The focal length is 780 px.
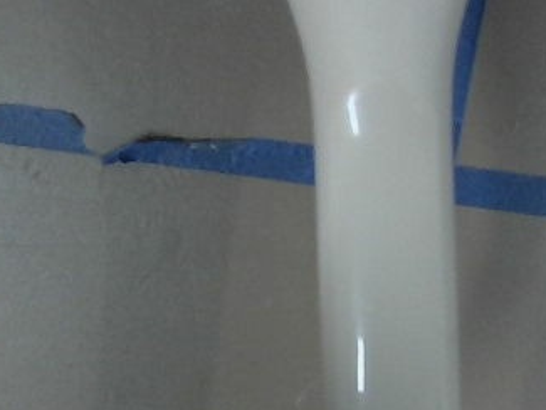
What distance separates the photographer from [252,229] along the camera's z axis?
0.638 ft

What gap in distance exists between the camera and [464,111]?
0.592 ft

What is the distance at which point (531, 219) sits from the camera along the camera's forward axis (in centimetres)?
18.7

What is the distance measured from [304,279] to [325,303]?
68 millimetres

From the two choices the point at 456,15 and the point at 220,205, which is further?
the point at 220,205

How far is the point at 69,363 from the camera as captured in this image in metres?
0.21

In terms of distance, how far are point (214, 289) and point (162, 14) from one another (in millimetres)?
69

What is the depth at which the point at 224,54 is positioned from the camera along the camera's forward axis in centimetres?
18.1

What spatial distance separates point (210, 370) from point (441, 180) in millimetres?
106

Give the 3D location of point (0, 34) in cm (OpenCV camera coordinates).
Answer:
(-6.2, -3.9, 18.4)

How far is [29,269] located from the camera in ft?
0.66

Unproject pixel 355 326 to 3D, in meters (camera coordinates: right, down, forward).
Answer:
(0.013, 0.020, 0.125)

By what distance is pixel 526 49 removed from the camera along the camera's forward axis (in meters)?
0.17

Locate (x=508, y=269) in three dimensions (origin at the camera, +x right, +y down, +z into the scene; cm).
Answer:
(5.9, 1.6, 19.2)

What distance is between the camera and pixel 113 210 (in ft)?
0.64

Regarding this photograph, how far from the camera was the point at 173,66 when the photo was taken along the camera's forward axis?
0.18 meters

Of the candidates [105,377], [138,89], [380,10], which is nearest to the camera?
[380,10]

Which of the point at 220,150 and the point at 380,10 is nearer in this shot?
the point at 380,10

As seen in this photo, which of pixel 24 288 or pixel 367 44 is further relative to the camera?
pixel 24 288

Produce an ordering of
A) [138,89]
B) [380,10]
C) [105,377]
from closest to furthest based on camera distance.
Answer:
[380,10], [138,89], [105,377]

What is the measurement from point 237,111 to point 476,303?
7.7cm

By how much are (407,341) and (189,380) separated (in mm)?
100
